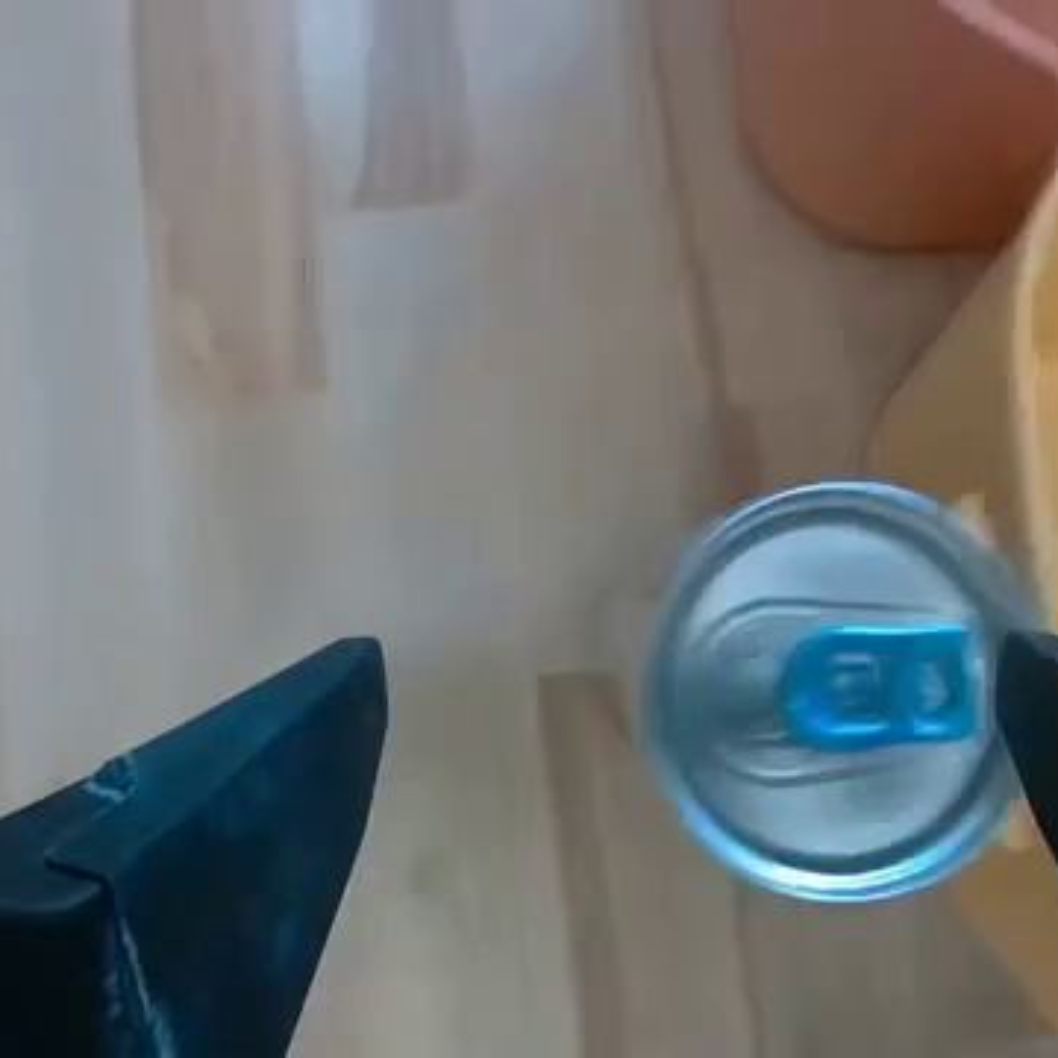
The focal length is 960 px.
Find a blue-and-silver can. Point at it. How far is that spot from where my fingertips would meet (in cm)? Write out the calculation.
Where the fingertips would meet: at (718, 690), depth ≈ 10.9 cm
Blue-and-silver can: at (844, 601), depth ≈ 11.9 cm
Ahead = object depth − fingertip depth = 11.9 − 10.9 = 1.0 cm
Right of the fingertips ≈ 1.7 cm
Down from the fingertips ≈ -0.9 cm
Total distance = √(ahead² + right² + down²) = √(1.0² + 1.7² + (-0.9)²) = 2.2 cm
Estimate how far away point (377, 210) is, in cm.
25.1
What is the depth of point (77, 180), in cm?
24.4
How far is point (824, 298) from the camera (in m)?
0.26
